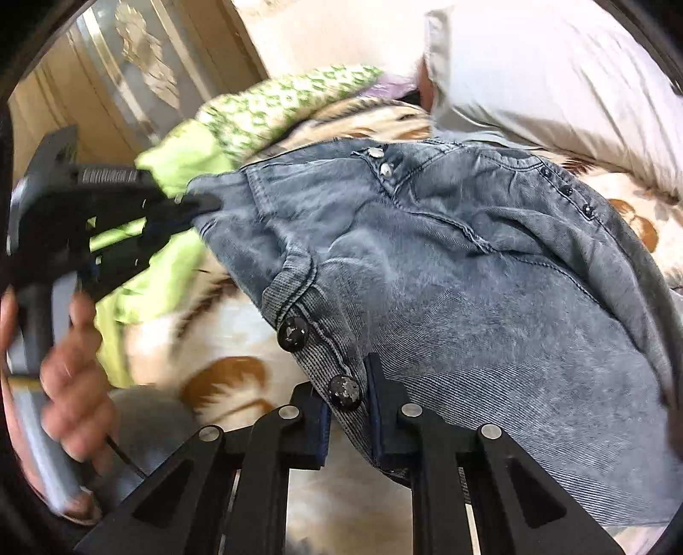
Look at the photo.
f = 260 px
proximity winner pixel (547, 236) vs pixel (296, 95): pixel (547, 236)
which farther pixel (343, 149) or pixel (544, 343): pixel (343, 149)
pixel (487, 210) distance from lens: 7.4 in
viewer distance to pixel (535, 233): 6.6 in
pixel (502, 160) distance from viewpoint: 7.4 in
